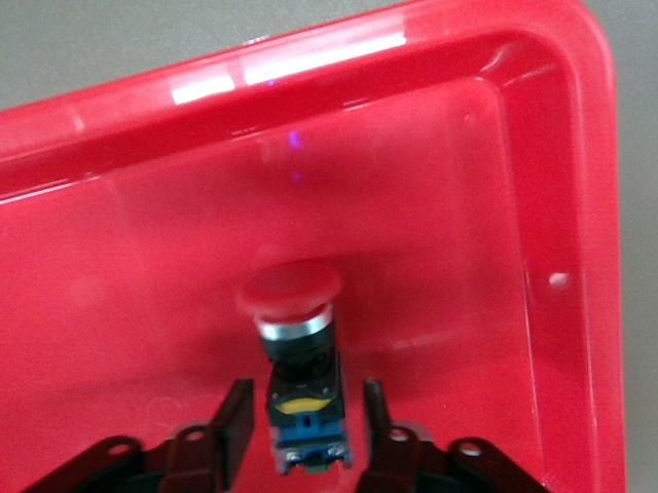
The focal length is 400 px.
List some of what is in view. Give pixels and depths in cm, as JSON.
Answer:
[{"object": "red tray", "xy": [309, 62], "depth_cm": 12.0}]

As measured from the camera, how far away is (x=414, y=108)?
150 mm

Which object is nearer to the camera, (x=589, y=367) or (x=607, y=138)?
(x=607, y=138)

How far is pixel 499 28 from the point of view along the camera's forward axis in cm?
12.1

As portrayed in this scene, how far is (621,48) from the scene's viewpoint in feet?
0.491

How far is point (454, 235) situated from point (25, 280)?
0.178 m

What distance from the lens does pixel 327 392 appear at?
0.142m

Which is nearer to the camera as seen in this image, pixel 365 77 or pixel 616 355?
pixel 365 77

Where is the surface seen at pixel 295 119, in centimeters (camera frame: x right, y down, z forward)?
(-1.3, -4.8, 14.7)

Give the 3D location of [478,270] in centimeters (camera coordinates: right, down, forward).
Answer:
(6.4, 0.9, 17.3)

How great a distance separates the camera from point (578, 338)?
6.30 inches

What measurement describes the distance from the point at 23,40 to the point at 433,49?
138mm

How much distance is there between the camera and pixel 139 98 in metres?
0.120

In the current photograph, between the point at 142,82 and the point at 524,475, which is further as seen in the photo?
the point at 142,82

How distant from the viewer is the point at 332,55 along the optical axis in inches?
4.72

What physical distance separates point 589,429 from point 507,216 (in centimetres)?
10.0

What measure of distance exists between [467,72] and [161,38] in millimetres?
110

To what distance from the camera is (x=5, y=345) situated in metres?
0.169
